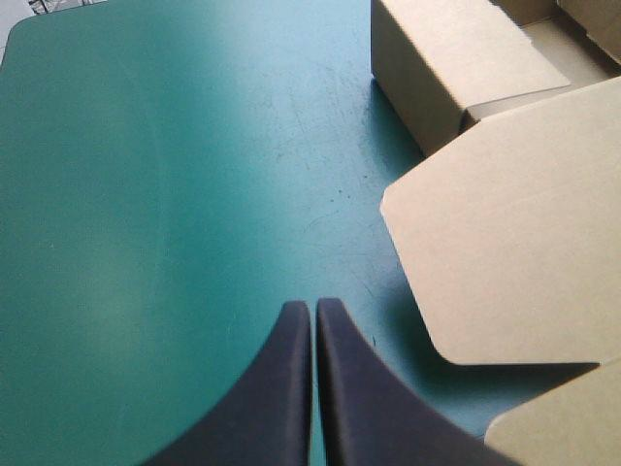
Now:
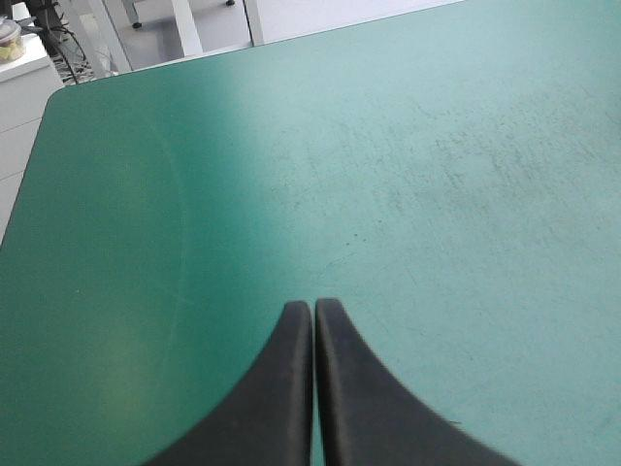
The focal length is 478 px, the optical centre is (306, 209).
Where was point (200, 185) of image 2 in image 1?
[177, 133]
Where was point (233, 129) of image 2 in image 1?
[212, 70]
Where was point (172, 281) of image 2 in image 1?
[150, 236]
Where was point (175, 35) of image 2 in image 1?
out of view
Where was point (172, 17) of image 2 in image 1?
out of view
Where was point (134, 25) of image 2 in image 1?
out of view
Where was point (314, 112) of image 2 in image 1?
[299, 53]
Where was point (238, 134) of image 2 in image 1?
[217, 76]
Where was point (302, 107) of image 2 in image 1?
[286, 47]
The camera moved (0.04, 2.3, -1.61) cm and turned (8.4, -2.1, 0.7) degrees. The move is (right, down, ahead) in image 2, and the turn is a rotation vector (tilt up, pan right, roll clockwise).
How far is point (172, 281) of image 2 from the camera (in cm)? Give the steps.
Same point in image 1: (150, 236)
Lens distortion: small
Without the rotation = (150, 236) rotated by (-8.4, 2.1, -0.7) degrees = (167, 309)
Parallax in y = 309 - 281 = 28 px
Pixels from centre = 309 - 209 = 100 px
Depth = (focal length · move down - pixels from centre · move ahead) / parallax = (478 · 2.3 - 100 · (-1.61)) / 28 = (1099.4 - (-161)) / 28 = 1260.4 / 28 = 45.0 cm
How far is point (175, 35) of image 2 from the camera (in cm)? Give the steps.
Same point in image 1: out of view, so can't triangulate
Depth by eye ≈ 226.8 cm
